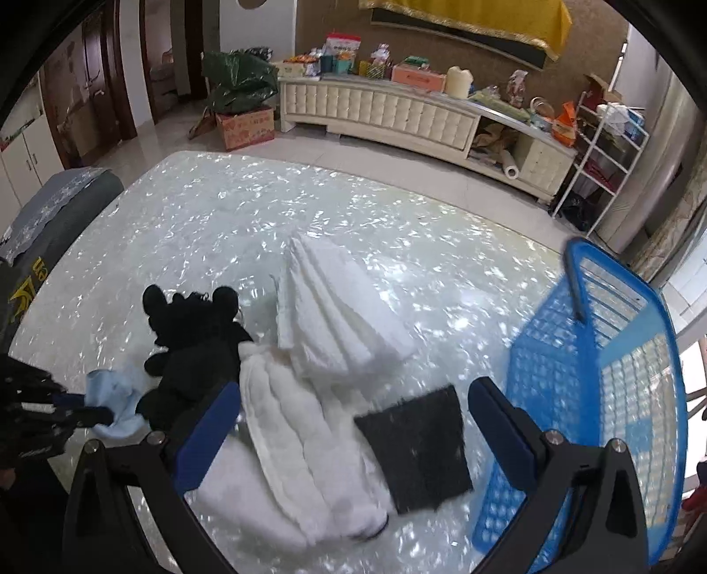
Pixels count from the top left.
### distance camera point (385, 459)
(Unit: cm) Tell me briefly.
Point (385, 459) appears at a camera distance of 15.8 centimetres.

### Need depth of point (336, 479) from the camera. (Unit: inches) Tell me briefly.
Seen from the camera, point (336, 479) lies at a depth of 5.5 inches.

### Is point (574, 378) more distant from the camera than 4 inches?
Yes.

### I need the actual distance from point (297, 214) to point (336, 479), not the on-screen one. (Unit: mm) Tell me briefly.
Point (297, 214) and point (336, 479) are 294 millimetres apart.

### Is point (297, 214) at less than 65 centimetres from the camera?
Yes.

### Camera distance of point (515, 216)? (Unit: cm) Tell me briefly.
Point (515, 216) appears at a camera distance of 114.6 centimetres.

